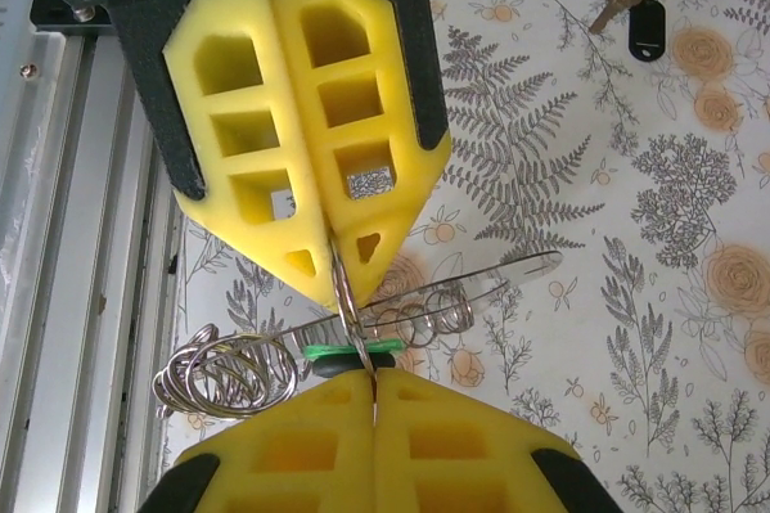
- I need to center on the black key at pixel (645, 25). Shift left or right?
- Right.
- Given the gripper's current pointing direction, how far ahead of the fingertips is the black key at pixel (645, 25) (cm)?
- Around 27.1cm.
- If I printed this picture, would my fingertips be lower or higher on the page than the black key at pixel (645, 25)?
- Lower.
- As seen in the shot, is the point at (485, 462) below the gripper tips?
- Yes.
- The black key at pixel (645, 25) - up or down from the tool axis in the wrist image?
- Up.
